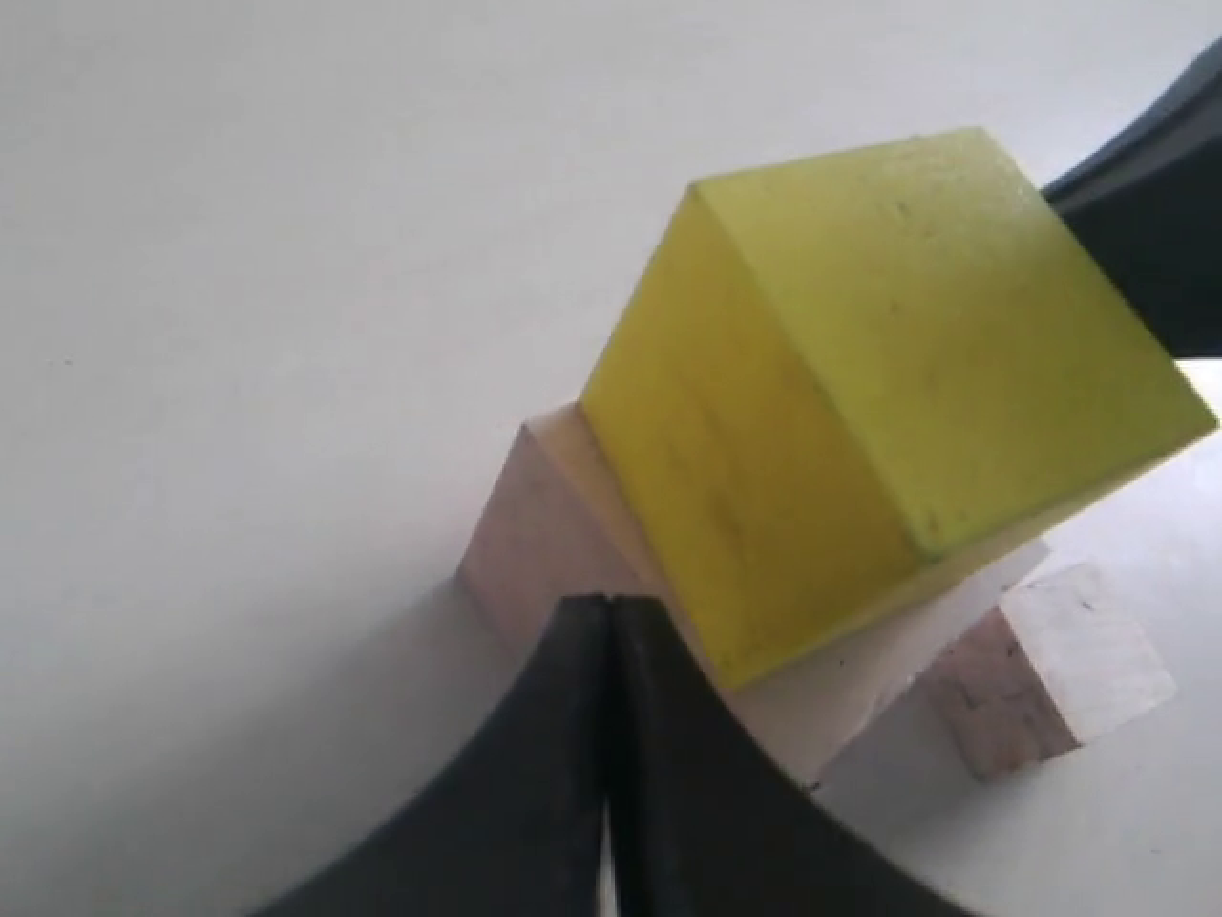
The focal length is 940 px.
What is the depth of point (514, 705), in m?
0.088
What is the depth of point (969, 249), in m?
0.137
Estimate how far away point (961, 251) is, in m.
0.136
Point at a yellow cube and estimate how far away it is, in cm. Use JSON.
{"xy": [871, 371], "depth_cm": 12.2}
